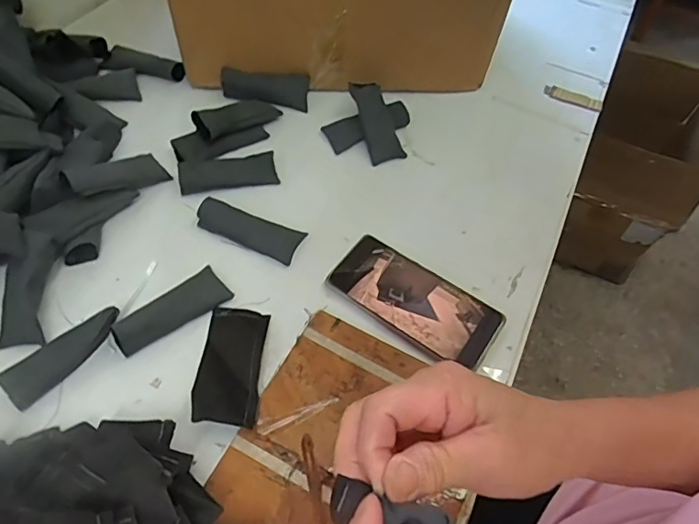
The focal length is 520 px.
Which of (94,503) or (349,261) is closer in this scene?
(94,503)

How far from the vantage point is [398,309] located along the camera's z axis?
478 millimetres

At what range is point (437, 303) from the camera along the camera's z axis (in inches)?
19.18

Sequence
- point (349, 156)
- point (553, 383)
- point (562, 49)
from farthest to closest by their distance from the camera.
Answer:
point (553, 383), point (562, 49), point (349, 156)

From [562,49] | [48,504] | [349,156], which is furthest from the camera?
[562,49]

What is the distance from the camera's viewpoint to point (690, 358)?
1.315 m

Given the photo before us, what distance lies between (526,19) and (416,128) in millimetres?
422

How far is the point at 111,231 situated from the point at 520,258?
1.375 ft

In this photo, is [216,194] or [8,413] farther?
[216,194]

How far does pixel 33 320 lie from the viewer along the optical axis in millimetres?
439

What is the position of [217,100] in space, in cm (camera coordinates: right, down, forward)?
(-16.2, -19.9, 63.3)

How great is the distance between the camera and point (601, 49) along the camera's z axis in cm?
74.3

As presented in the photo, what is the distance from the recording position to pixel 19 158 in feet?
1.636

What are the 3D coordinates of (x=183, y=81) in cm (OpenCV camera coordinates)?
(-20.8, -22.7, 64.6)

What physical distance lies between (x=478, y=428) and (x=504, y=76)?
0.581m

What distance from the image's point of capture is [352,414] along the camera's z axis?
246mm

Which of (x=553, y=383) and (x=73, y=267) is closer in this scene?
(x=73, y=267)

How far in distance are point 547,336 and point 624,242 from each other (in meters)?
0.307

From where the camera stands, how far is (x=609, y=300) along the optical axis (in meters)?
1.406

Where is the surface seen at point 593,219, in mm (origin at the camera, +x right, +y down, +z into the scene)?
(596, -104, 1260)

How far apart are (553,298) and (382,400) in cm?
127.6

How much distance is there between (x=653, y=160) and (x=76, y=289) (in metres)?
1.128

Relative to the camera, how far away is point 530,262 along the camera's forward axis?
20.80 inches
